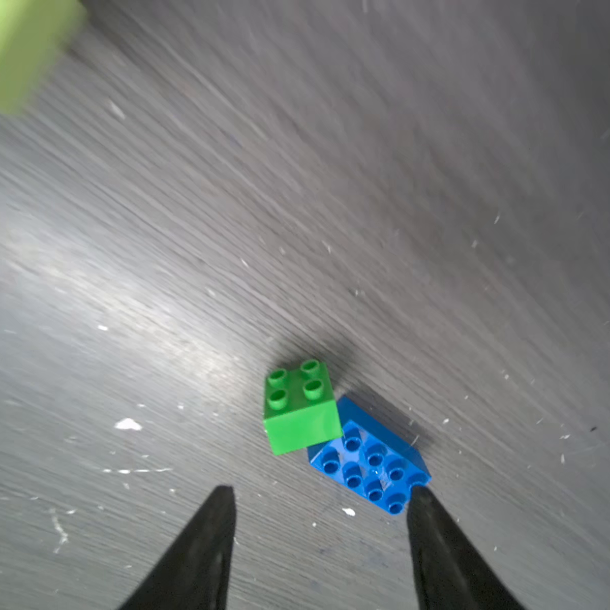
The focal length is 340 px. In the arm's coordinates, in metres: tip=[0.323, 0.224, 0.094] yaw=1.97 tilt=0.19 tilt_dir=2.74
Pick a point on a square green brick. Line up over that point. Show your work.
Square green brick: pixel (301, 406)
Going straight down, the gripper lands at: (318, 388)
Gap right in the picture ≈ -0.007 m
Gap up in the picture ≈ -0.005 m
Picture right, in the arm's axes = (cos(yaw), sin(yaw)) = (cos(1.97), sin(1.97)) = (-0.389, 0.921)
Picture up, in the arm's axes = (-sin(yaw), cos(yaw)) = (-0.921, -0.389)
Move = gap right × picture right + gap up × picture up = -0.007 × (-0.389, 0.921) + (-0.005) × (-0.921, -0.389) = (0.007, -0.005) m
Goal = tip + move = (0.323, 0.224) + (0.007, -0.005) = (0.330, 0.219) m
Distance to move = √(0.007² + (-0.005)²) = 0.009 m
Lined up before moving (within 0.02 m)? 0.009 < 0.02, so yes
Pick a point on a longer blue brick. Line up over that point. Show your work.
Longer blue brick: pixel (369, 464)
Going straight down, the gripper lands at: (318, 388)
Gap right in the picture ≈ 0.026 m
Gap up in the picture ≈ -0.046 m
Picture right, in the arm's axes = (cos(yaw), sin(yaw)) = (cos(1.97), sin(1.97)) = (-0.389, 0.921)
Picture up, in the arm's axes = (-sin(yaw), cos(yaw)) = (-0.921, -0.389)
Move = gap right × picture right + gap up × picture up = 0.026 × (-0.389, 0.921) + (-0.046) × (-0.921, -0.389) = (0.032, 0.042) m
Goal = tip + move = (0.323, 0.224) + (0.032, 0.042) = (0.355, 0.266) m
Distance to move = √(0.032² + 0.042²) = 0.053 m
Lined up before moving (within 0.02 m)? 0.053 ≥ 0.02, so no
